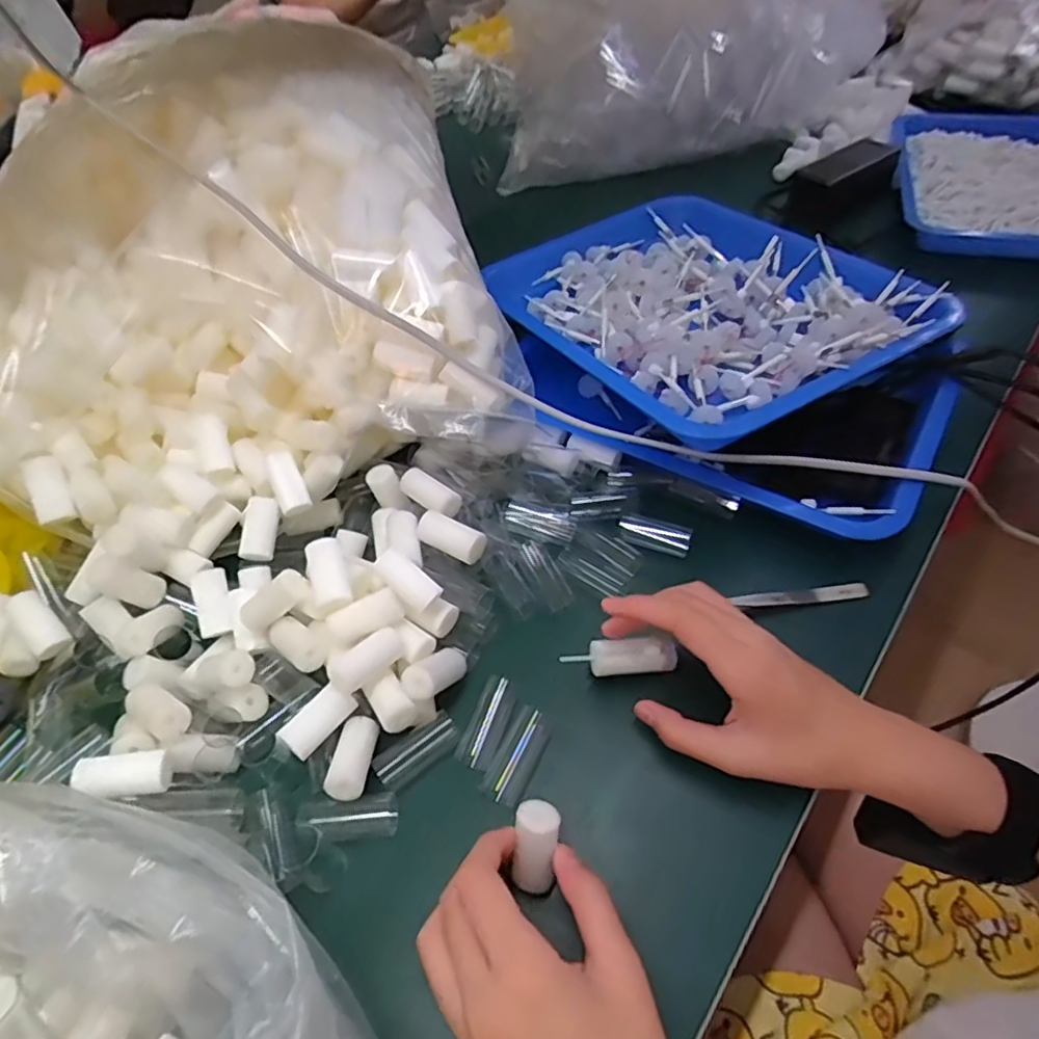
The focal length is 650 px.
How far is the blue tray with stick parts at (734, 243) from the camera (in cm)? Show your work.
Edges: (483, 270), (963, 318)
Actual span ≈ 40.1 cm
Apparent span = √((963 − 483)² + (318 − 270)²) = 482 px
Distance = focal length × actual span / apparent span = 650 × 40.1 / 482 = 54.1 cm
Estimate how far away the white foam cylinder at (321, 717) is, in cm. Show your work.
Edges: (351, 694), (292, 754)
Actual span ≈ 4.6 cm
Apparent span = √((351 − 292)² + (754 − 694)²) = 84 px
Distance = focal length × actual span / apparent span = 650 × 4.6 / 84 = 35.6 cm
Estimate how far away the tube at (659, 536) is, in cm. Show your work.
Edges: (617, 525), (690, 545)
Actual span ≈ 5.3 cm
Apparent span = √((690 − 617)² + (545 − 525)²) = 76 px
Distance = focal length × actual span / apparent span = 650 × 5.3 / 76 = 45.3 cm
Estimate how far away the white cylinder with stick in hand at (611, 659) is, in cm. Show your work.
Edges: (559, 661), (678, 652)
Actual span ≈ 7.0 cm
Apparent span = √((678 − 559)² + (661 − 652)²) = 119 px
Distance = focal length × actual span / apparent span = 650 × 7.0 / 119 = 38.2 cm
